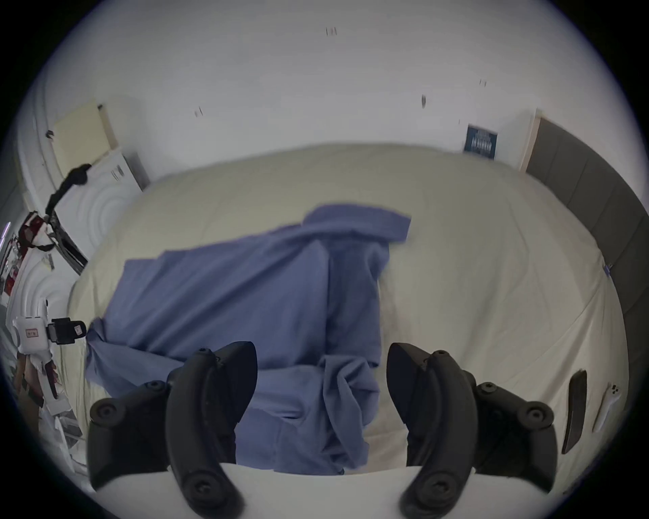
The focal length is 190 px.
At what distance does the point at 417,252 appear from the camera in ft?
0.868

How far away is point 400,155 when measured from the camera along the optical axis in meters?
0.515

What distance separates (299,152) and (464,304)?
644 millimetres

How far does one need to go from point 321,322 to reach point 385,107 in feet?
2.556

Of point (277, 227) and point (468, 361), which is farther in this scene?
point (277, 227)

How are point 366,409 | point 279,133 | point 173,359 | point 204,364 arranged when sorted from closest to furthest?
point 204,364 → point 366,409 → point 173,359 → point 279,133

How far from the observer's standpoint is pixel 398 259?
0.857 ft

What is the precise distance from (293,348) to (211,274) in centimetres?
17.2

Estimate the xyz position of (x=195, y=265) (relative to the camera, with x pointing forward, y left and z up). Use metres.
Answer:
(0.281, 0.221, -0.009)

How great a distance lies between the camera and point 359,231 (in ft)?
0.859

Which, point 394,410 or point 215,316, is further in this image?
point 215,316

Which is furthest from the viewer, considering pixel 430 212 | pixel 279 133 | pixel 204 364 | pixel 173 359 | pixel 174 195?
pixel 279 133

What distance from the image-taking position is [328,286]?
0.746 ft

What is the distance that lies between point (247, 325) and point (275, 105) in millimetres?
799

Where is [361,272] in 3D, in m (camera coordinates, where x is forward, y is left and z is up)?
(0.225, -0.044, -0.014)

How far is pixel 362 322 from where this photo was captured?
0.194 metres

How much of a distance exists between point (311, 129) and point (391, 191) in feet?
1.699

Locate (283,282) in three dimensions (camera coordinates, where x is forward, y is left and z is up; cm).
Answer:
(24.0, 5.2, -2.8)

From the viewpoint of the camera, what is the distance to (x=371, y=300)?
0.677ft

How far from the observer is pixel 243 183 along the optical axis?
1.590 ft

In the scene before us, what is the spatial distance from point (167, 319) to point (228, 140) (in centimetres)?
83.3

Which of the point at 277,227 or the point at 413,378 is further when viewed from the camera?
the point at 277,227

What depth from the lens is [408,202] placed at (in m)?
0.346
